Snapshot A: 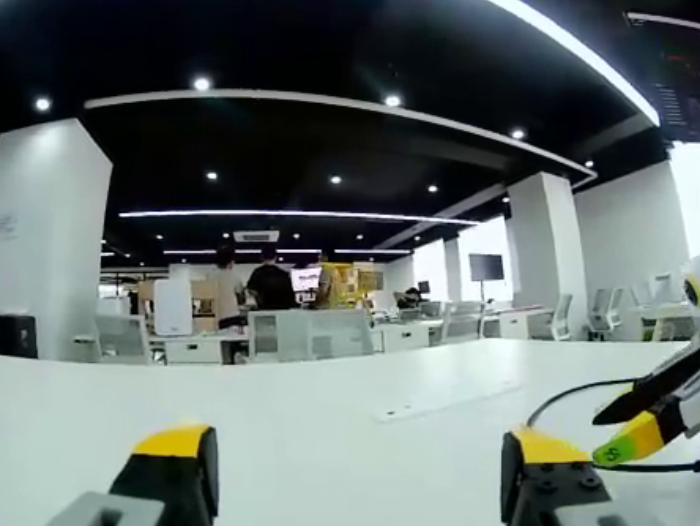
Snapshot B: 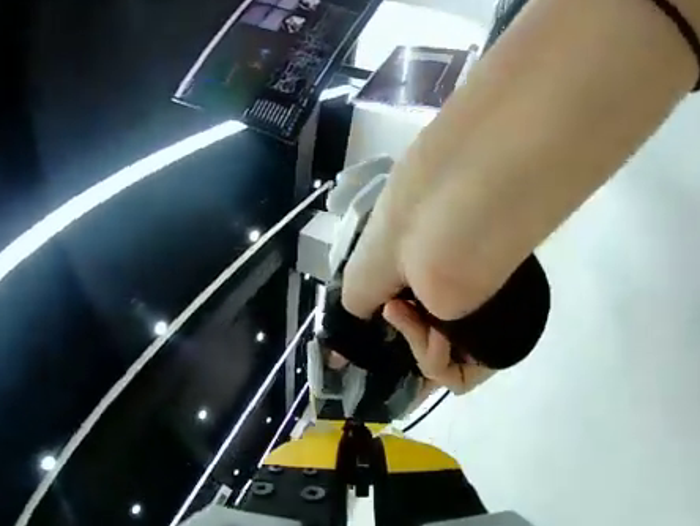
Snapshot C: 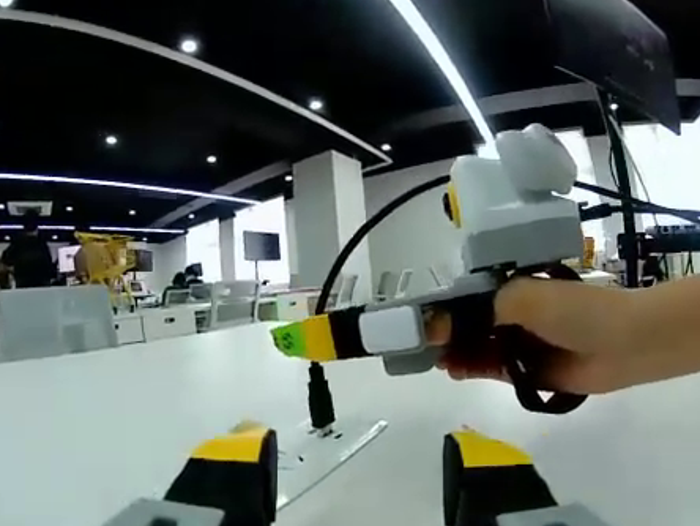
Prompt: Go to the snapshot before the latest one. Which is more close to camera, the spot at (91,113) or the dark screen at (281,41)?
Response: The dark screen at (281,41) is nearer the lens.

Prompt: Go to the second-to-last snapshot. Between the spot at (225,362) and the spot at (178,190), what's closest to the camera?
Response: The spot at (178,190) is closer.

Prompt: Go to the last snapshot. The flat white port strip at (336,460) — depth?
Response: That's 0.17 m.

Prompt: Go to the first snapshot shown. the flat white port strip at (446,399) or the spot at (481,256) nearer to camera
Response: The flat white port strip at (446,399) is nearer.

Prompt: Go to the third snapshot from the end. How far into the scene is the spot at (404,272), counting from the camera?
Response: That's 6.22 m.

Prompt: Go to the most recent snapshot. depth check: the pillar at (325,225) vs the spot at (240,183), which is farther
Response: The spot at (240,183) is further.

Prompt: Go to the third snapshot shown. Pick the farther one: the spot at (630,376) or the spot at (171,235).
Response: Looks like the spot at (171,235).

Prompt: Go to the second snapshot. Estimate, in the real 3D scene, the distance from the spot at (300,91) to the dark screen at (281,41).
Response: ~0.16 m

